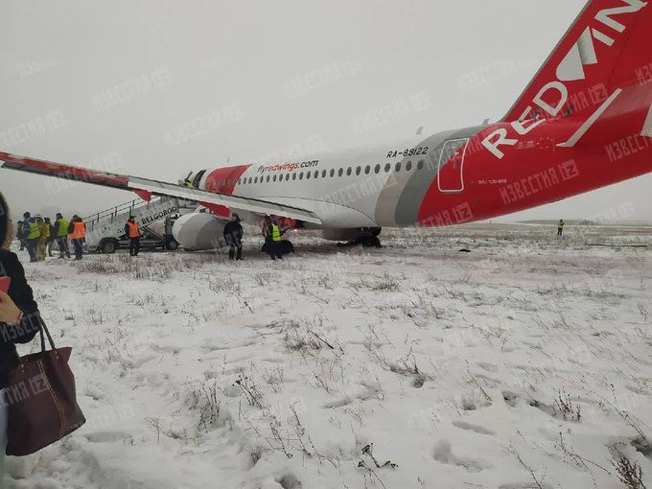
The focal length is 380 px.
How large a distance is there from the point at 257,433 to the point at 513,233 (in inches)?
1553

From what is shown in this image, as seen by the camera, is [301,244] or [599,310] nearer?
[599,310]

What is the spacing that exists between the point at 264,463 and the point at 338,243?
16847mm

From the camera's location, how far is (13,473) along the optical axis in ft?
7.11

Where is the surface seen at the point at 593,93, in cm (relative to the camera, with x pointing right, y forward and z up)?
(606, 854, 343)

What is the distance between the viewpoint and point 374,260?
11.5 meters

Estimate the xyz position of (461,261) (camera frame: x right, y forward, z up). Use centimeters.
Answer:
(399, 1107, -49)

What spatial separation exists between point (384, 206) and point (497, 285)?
5364 millimetres

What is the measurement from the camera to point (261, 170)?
1634 cm

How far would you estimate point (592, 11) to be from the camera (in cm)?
838

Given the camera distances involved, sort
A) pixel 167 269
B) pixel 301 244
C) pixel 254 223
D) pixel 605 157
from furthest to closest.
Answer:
1. pixel 301 244
2. pixel 254 223
3. pixel 167 269
4. pixel 605 157

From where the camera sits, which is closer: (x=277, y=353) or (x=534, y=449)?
(x=534, y=449)

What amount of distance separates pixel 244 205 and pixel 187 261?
2526 millimetres

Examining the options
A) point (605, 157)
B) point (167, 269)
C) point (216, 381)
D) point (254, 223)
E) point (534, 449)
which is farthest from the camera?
point (254, 223)

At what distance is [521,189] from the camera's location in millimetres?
9242

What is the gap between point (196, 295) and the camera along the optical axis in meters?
6.64

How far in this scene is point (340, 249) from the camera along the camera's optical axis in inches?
607

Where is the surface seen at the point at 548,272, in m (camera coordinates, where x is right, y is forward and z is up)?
(5.05, 8.52, -0.64)

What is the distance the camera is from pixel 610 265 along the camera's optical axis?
9.84m

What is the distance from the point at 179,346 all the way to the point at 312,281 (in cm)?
383

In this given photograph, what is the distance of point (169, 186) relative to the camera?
11750 mm

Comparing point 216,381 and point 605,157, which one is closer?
point 216,381

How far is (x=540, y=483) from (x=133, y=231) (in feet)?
46.7
